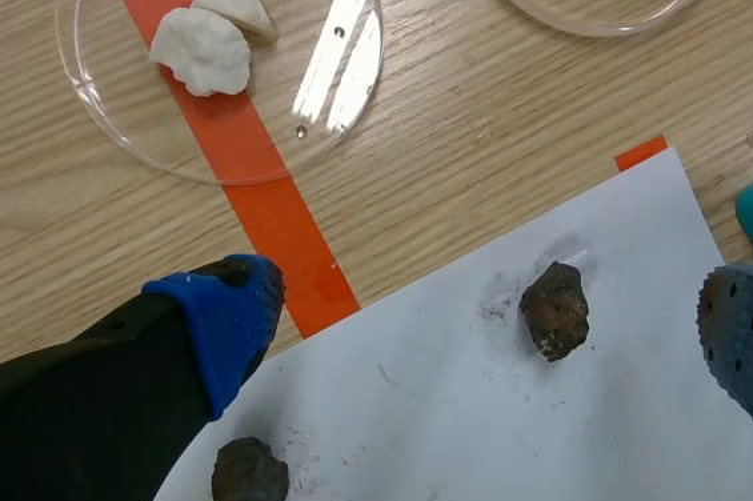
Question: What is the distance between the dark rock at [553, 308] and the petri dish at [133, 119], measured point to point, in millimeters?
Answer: Roughly 137 mm

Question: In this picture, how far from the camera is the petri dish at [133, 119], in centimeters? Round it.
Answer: Roughly 16 cm

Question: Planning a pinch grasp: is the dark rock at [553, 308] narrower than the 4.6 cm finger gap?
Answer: Yes

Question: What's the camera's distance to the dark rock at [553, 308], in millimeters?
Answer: Roughly 152 mm

